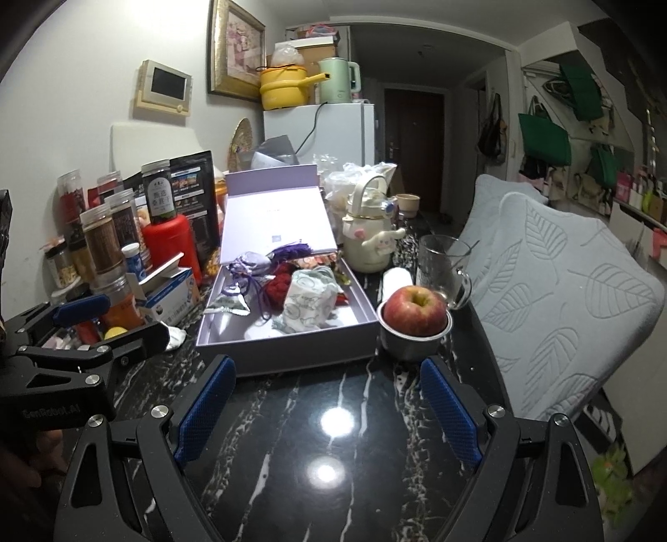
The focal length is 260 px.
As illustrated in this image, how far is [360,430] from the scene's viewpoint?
233mm

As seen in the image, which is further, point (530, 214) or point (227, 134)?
point (227, 134)

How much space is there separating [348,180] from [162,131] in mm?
562

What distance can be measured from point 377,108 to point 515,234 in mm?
3636

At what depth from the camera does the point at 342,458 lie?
8.06 inches

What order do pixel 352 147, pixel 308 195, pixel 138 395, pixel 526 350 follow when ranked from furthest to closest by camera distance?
pixel 352 147
pixel 308 195
pixel 526 350
pixel 138 395

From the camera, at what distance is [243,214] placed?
0.525m

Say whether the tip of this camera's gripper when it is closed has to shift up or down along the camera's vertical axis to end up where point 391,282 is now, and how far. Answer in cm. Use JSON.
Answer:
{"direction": "up", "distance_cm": 4.0}

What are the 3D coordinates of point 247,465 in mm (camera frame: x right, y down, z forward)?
(-78, 175, 195)

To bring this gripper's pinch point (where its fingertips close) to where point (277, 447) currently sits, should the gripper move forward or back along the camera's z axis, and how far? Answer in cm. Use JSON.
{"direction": "forward", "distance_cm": 8.6}

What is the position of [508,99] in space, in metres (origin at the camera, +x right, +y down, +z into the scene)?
(1.337, -1.373, 1.157)

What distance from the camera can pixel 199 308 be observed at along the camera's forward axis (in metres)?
0.428

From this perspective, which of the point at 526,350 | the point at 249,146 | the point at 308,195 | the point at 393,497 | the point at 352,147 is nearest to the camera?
the point at 393,497

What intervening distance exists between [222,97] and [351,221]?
84.0 centimetres

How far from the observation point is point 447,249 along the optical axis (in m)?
0.387

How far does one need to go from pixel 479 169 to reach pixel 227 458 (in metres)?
3.247

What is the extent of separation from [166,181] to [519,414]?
2.381 feet

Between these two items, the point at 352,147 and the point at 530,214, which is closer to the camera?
the point at 530,214

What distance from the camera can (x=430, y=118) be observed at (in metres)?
2.958

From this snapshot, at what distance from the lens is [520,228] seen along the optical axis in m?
0.418

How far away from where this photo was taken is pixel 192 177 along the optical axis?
0.472m

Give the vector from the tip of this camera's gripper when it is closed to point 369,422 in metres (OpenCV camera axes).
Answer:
(0.043, 0.108, 0.111)

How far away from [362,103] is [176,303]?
1103 mm

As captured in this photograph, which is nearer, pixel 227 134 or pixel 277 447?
pixel 277 447

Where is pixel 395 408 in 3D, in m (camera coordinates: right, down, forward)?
(0.074, 0.136, 0.253)

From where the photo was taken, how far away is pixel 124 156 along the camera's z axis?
0.416 metres

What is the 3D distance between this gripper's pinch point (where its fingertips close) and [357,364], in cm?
19.9
